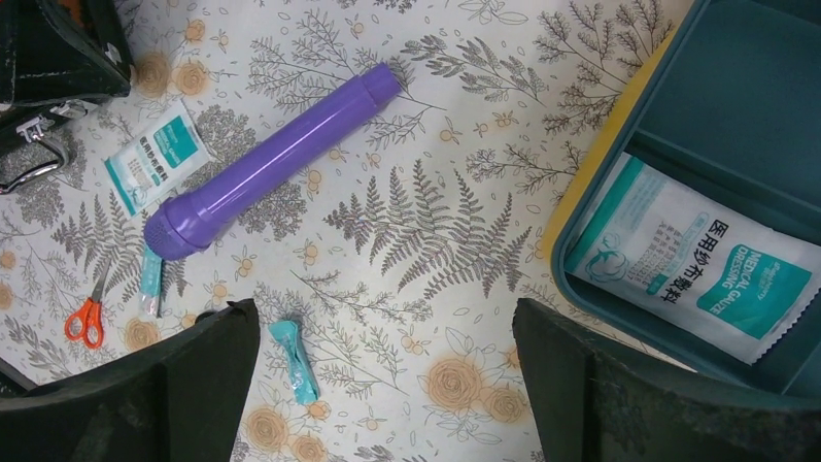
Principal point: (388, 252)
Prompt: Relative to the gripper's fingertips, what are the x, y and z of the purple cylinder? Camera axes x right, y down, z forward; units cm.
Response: -15.3, -4.2, 19.2

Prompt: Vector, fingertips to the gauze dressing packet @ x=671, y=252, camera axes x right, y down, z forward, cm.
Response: 12.6, -1.9, 4.6

